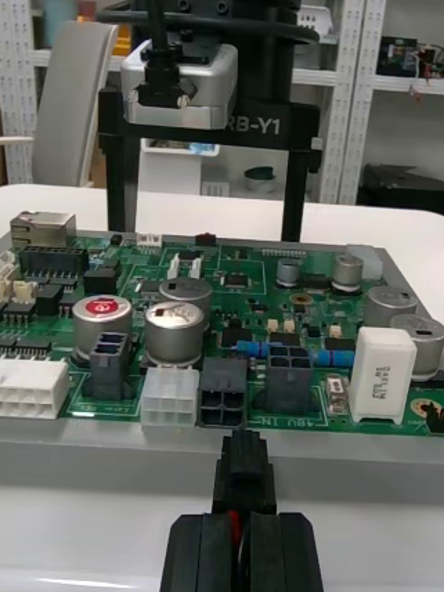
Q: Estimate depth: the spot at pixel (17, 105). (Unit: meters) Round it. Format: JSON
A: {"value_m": 2.3}
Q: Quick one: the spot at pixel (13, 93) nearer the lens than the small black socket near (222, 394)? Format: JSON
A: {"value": false}
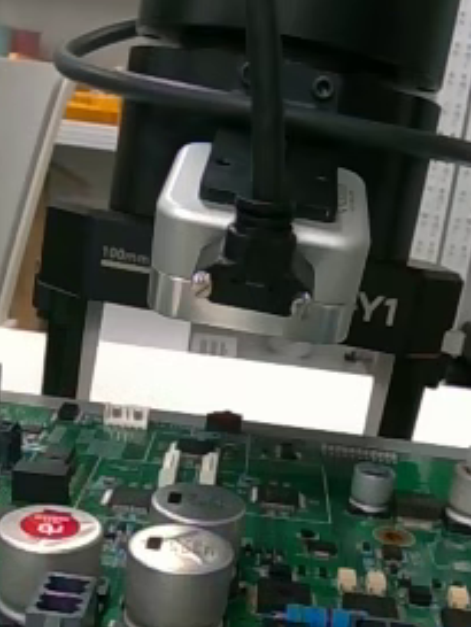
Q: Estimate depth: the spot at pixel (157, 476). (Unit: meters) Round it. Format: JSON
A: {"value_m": 0.2}
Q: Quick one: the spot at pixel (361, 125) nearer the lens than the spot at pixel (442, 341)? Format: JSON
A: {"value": true}
